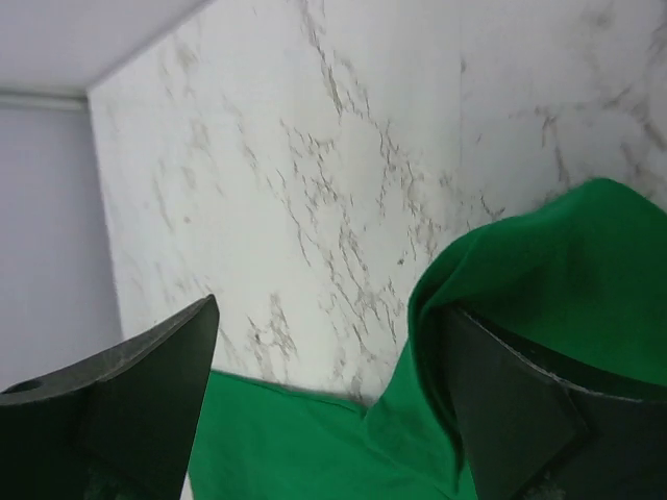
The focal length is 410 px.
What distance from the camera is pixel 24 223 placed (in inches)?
22.95

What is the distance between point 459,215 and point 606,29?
0.274ft

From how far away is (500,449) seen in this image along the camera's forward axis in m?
0.094

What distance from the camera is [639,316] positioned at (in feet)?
0.440

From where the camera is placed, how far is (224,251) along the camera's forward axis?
352 mm

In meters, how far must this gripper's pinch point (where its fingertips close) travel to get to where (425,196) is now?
0.082

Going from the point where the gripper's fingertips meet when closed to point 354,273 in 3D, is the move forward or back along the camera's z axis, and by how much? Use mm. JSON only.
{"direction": "forward", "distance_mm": 91}

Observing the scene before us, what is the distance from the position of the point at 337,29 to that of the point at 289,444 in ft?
0.952

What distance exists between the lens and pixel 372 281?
0.757 feet

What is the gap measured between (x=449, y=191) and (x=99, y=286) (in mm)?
645

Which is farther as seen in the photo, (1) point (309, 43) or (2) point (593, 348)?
(1) point (309, 43)

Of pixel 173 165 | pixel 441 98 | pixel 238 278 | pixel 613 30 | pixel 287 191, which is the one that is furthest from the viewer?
pixel 173 165

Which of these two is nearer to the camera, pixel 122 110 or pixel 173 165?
pixel 173 165

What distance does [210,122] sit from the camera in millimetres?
336

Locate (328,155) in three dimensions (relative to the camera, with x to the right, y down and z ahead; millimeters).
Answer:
(-2, -56, 241)

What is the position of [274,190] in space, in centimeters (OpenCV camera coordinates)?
(-4.0, -4.2, 28.4)

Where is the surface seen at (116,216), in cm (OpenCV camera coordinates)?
(-30.3, -4.9, 57.0)

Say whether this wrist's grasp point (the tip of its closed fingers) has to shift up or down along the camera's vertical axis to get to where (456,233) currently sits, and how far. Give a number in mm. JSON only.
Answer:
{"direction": "up", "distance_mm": 29}

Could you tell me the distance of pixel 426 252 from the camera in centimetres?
20.1

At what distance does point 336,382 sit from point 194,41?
0.963 feet

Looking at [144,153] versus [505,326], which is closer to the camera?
[505,326]

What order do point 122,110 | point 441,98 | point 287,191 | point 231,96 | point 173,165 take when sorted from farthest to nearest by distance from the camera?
point 122,110
point 173,165
point 231,96
point 287,191
point 441,98

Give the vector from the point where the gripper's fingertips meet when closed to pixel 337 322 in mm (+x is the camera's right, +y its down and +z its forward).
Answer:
(5, 24, 109)

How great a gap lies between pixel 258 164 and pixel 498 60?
0.585 ft

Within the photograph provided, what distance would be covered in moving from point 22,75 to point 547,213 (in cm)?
62.0

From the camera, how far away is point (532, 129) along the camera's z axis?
15.7 cm

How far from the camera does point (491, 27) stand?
0.530ft
